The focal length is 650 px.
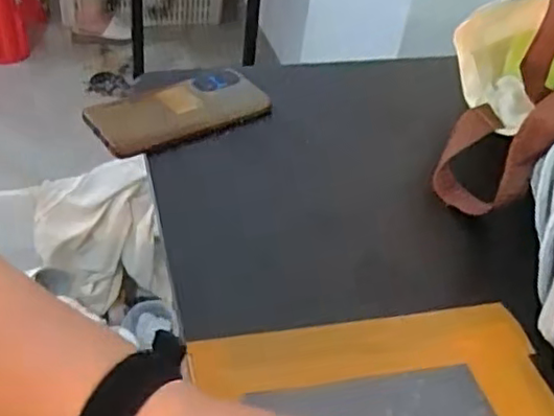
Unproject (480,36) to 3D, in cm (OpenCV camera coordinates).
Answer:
(18.0, -15.5, 60.8)

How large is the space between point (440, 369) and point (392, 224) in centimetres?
14.5

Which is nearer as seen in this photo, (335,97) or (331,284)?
(331,284)

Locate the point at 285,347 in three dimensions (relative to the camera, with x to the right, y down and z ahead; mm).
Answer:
(4, 87, 411)

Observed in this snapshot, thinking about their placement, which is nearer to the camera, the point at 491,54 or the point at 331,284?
the point at 331,284

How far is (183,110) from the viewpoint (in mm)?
581

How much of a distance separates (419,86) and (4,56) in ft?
5.583

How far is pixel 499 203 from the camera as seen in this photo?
1.677 ft

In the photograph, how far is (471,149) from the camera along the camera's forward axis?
1.815 ft

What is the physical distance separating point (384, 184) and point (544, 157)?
132 mm

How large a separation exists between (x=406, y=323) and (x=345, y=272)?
0.065 metres

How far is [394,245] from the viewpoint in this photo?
0.523m

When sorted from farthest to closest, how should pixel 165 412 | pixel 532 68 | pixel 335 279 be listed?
pixel 532 68
pixel 335 279
pixel 165 412

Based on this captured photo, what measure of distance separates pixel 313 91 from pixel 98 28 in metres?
1.642

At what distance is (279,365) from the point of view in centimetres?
40.4

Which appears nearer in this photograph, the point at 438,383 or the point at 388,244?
the point at 438,383

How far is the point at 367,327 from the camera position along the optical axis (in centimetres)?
43.5

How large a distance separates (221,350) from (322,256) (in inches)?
4.66

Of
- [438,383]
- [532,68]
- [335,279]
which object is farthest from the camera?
[532,68]

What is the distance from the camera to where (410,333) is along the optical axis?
0.434 meters

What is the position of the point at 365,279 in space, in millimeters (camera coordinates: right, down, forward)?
(63, 52, 493)

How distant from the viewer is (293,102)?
24.38 inches

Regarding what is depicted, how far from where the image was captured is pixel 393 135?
0.621 meters
